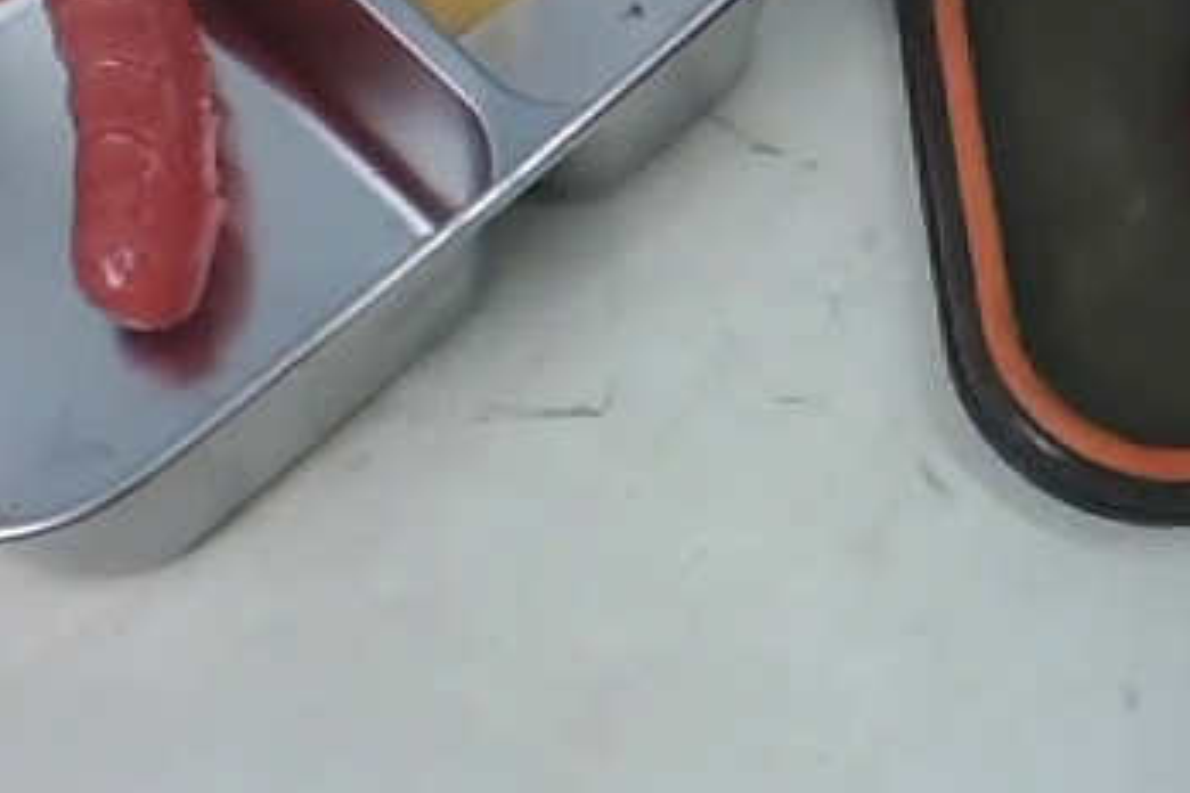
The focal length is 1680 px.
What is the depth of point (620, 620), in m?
0.329
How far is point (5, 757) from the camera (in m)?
0.315
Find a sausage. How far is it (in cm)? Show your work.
Location: (121, 11)
Opposite edges: (77, 129), (216, 112)
Size in the image = √((216 − 77)² + (129 − 112)²) = 140 px
Physical size ≈ 2.7 cm
Distance from the camera = focal length × physical size / size in the image = 1680 × 2.7 / 140 = 32.4 cm
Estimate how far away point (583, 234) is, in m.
0.355
